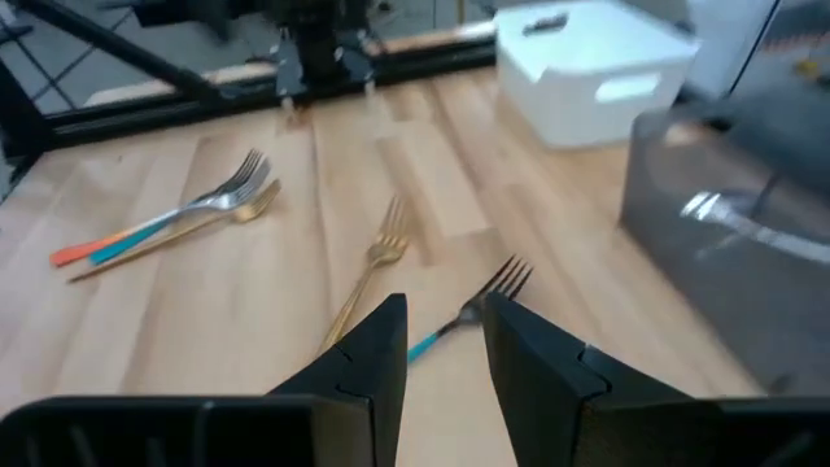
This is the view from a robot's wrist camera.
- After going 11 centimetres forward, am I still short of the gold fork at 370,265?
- Yes
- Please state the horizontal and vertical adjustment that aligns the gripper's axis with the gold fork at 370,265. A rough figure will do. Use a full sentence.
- The sideways and vertical offset from the gripper's axis to the gold fork at 370,265 is 0.04 metres left and 0.08 metres down.
